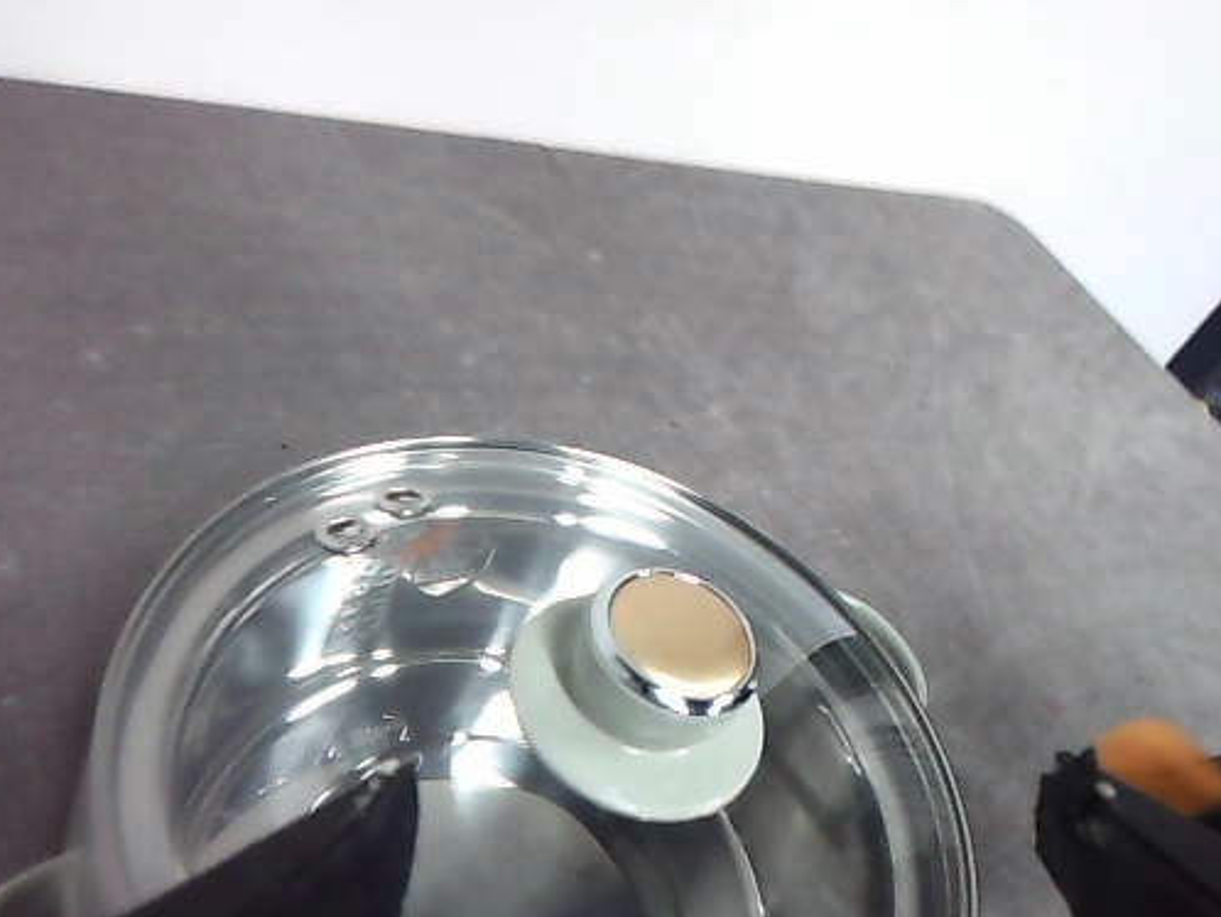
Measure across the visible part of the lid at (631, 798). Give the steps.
Real size ≈ 24.2 cm
Opposite edges: (82, 798), (954, 798)
Size in pixels = 954 − 82 = 872 px
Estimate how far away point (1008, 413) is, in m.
0.843
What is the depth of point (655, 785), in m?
0.272
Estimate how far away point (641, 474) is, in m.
0.388
